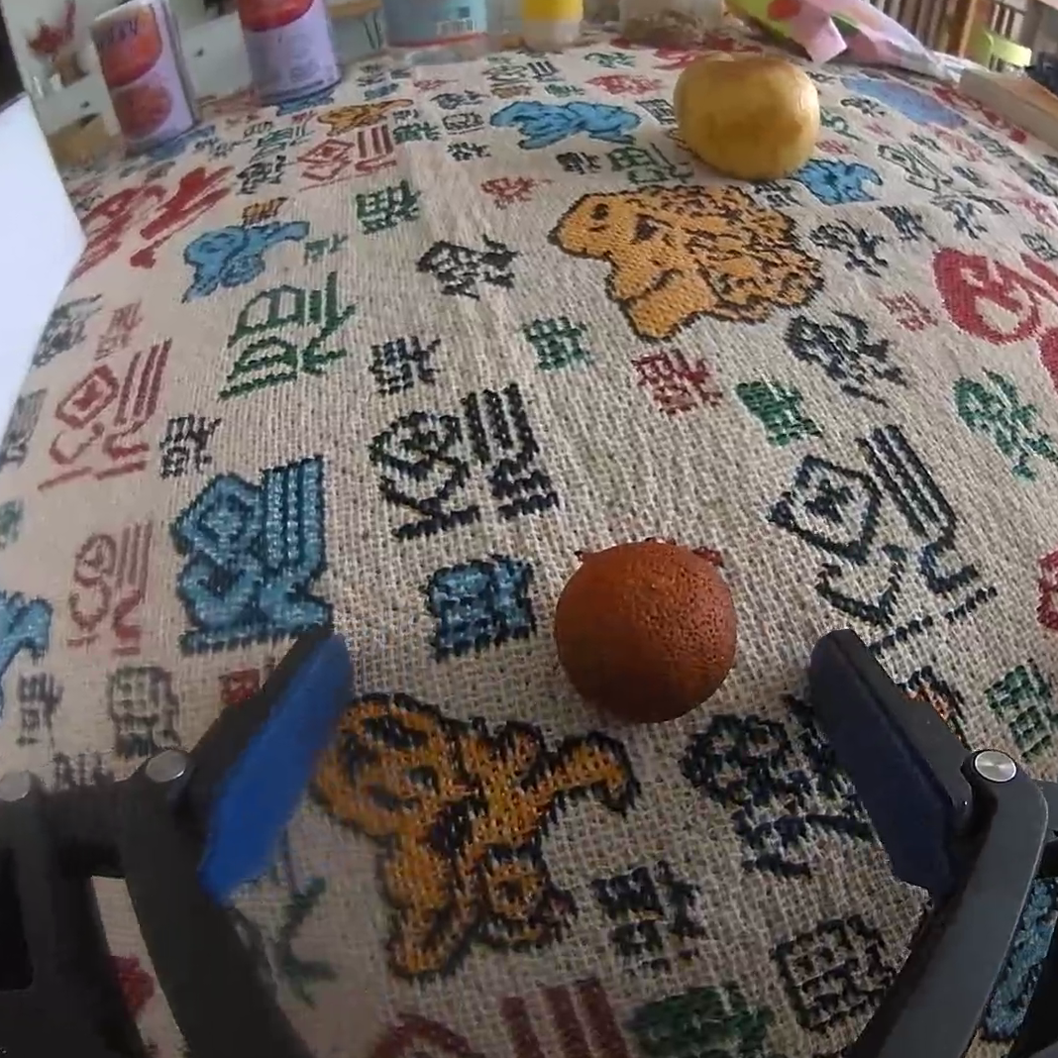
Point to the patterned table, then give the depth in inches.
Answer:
(x=684, y=331), 6.8 inches
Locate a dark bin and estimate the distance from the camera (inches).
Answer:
I can't tell, because I don't see any dark bin.
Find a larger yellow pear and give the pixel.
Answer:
(x=745, y=115)
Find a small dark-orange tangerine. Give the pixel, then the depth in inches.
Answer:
(x=646, y=630), 3.7 inches
